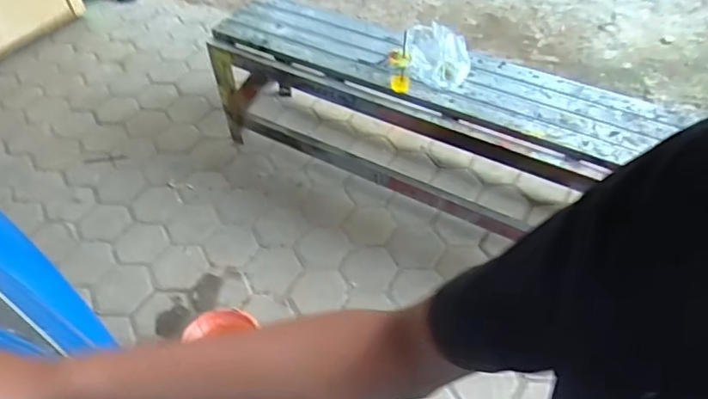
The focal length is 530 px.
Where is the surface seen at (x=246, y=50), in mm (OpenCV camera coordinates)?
(-385, -533, 1889)

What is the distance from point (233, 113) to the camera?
2.219m

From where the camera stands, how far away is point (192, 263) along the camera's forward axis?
1.955m

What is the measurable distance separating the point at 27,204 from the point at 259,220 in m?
0.907

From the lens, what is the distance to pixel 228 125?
7.915 ft

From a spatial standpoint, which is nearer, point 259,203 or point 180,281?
point 180,281

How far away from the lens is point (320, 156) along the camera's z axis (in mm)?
2137

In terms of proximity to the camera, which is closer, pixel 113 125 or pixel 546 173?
pixel 546 173

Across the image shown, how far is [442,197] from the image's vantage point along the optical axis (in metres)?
1.847

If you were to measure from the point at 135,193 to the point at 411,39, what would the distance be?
126.2 cm

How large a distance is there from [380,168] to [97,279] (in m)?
1.101

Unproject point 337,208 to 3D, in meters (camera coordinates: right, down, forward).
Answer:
(-0.070, 0.037, 2.197)

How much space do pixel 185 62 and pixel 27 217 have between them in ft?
3.646

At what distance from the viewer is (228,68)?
2.105 metres

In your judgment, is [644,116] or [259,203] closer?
[644,116]

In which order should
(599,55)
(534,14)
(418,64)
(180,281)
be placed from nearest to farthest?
(418,64) < (180,281) < (599,55) < (534,14)

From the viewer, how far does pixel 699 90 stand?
220.8cm

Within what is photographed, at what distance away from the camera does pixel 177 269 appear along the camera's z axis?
1932mm

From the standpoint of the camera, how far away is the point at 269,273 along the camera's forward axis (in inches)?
75.64

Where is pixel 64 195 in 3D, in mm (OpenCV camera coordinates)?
(-1169, -16, 2132)

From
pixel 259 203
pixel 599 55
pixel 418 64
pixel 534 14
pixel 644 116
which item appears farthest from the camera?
pixel 534 14

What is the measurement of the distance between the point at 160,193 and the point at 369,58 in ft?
3.196

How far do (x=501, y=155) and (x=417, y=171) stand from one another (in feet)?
1.773
